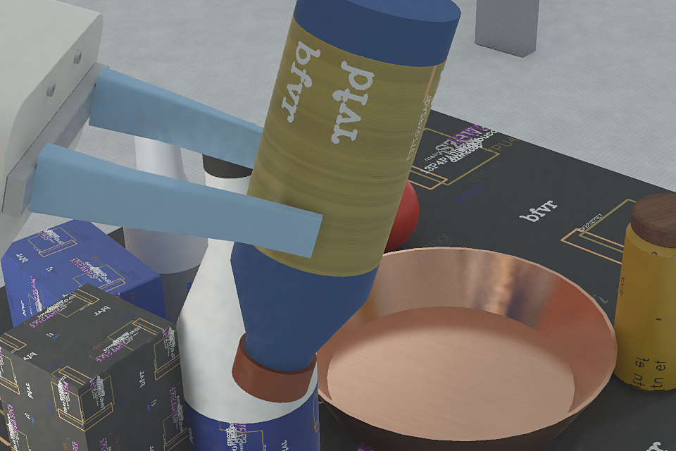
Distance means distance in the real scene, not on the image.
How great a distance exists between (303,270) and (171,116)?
85mm

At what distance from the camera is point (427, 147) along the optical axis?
1.211 meters

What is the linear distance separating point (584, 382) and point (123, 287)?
361mm

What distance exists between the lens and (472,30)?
314.4 centimetres

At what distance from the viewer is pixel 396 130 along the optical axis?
37.0cm

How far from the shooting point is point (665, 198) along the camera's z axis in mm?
823

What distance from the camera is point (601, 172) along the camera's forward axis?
115.7 centimetres

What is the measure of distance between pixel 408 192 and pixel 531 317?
0.525ft

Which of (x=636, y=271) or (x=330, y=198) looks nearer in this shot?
(x=330, y=198)

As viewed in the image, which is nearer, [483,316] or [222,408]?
[222,408]

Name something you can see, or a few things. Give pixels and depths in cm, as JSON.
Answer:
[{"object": "bottle", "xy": [335, 171], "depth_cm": 37.2}]

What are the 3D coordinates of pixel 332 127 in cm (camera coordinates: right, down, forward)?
(-0.2, -3.1, 36.6)

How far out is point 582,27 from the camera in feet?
10.327

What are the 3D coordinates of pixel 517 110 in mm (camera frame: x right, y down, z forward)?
(422, -270, 2701)

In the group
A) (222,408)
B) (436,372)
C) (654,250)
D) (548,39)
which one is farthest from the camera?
(548,39)

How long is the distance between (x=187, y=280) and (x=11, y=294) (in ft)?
0.423

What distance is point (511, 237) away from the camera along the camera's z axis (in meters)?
1.053

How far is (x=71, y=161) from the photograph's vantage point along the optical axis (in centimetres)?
35.8
